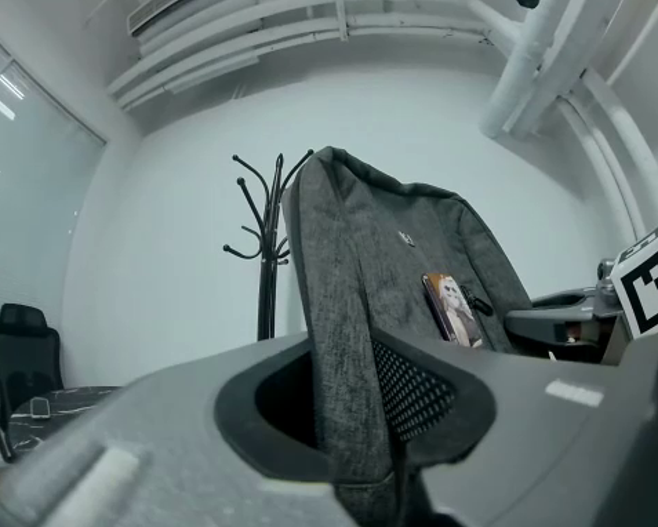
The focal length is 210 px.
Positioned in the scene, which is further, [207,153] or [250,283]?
[207,153]

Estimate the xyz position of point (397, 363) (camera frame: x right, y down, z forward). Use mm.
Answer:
(29, 44, 84)

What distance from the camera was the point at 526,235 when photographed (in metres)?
0.715

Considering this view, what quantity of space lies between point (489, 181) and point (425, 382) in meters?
1.131

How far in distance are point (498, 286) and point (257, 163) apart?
121.0 cm

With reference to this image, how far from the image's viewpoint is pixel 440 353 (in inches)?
2.97

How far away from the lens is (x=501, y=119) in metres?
0.721

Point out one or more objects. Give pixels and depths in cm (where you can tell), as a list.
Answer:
- backpack (384,291)
- coat rack (269,250): 63.4 cm

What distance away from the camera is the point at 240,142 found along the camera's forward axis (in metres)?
1.136

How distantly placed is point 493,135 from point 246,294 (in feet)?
5.087

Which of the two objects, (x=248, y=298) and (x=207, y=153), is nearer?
(x=248, y=298)

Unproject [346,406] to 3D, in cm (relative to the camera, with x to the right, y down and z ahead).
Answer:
(0.6, 6.0, 8.0)

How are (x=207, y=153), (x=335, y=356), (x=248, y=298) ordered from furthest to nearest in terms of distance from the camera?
(x=207, y=153)
(x=248, y=298)
(x=335, y=356)

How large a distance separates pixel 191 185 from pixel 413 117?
1416 mm

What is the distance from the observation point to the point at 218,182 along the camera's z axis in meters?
1.088

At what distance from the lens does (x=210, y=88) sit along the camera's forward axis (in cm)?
141.5

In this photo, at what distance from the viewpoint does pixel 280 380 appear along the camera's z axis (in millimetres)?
77

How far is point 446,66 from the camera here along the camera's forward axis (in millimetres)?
987
